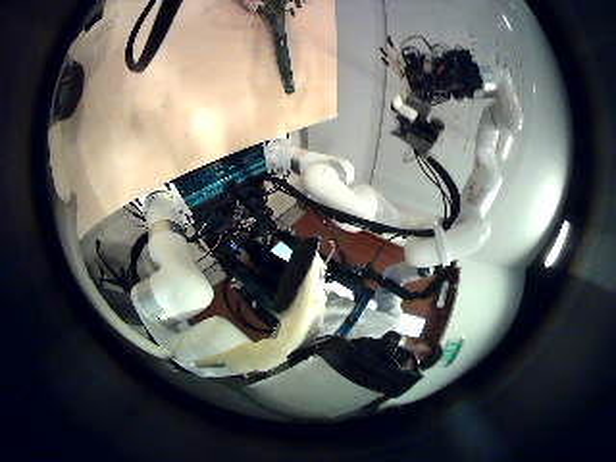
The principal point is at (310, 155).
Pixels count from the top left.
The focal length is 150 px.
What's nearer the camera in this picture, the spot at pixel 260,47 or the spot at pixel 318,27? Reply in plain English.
The spot at pixel 260,47, I think.
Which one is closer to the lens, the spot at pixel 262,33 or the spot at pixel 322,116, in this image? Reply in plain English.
Looks like the spot at pixel 262,33.
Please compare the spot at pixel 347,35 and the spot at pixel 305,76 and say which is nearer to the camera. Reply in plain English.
I'd say the spot at pixel 305,76.
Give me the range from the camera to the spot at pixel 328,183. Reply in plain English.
Around 329 mm.
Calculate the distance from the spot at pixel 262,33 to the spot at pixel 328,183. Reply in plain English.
I'd say 476 mm.
